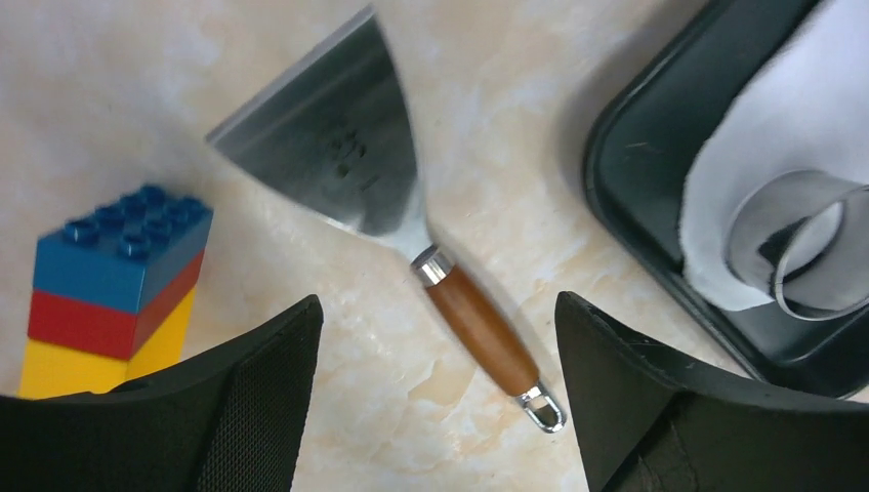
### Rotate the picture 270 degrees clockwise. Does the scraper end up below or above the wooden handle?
Below.

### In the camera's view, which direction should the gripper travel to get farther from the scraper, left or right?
Right.

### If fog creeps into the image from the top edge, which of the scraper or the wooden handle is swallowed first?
The scraper.

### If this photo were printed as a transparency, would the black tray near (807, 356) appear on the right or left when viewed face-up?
Right.

